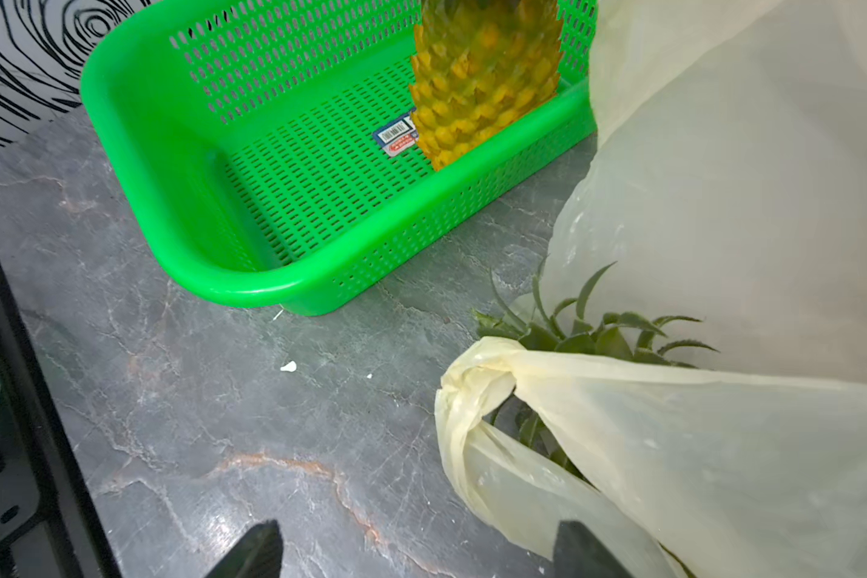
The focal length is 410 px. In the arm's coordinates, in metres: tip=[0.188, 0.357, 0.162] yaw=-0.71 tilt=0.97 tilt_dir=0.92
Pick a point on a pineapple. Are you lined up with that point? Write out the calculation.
Pineapple: pixel (485, 61)
Spot straight below the gripper: (443, 545)
Error right in the image: about 0.032 m
Error up in the image: about 0.216 m
Image right, in the arm's axes = (cos(yaw), sin(yaw)) = (cos(-0.71), sin(-0.71)) = (0.758, -0.652)
Image up, in the arm's axes = (-sin(yaw), cos(yaw)) = (0.652, 0.758)
Move = error right * image right + error up * image up = 0.032 * (0.758, -0.652) + 0.216 * (0.652, 0.758) = (0.165, 0.143) m
Goal = tip + move = (0.188, 0.357) + (0.165, 0.143) = (0.353, 0.500) m
Distance to move = sqrt(0.165^2 + 0.143^2) = 0.218 m
Lined up (within 0.02 m)? 0.218 >= 0.02, so no
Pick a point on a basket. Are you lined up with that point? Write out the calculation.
Basket: pixel (242, 89)
Spot straight below the gripper: (443, 545)
Error right in the image: about -0.164 m
Error up in the image: about 0.321 m
Image right, in the arm's axes = (cos(yaw), sin(yaw)) = (cos(-0.71), sin(-0.71)) = (0.758, -0.652)
Image up, in the arm's axes = (-sin(yaw), cos(yaw)) = (0.652, 0.758)
Move = error right * image right + error up * image up = -0.164 * (0.758, -0.652) + 0.321 * (0.652, 0.758) = (0.085, 0.350) m
Goal = tip + move = (0.188, 0.357) + (0.085, 0.350) = (0.273, 0.707) m
Distance to move = sqrt(0.085^2 + 0.350^2) = 0.360 m
Lined up (within 0.02 m)? 0.360 >= 0.02, so no
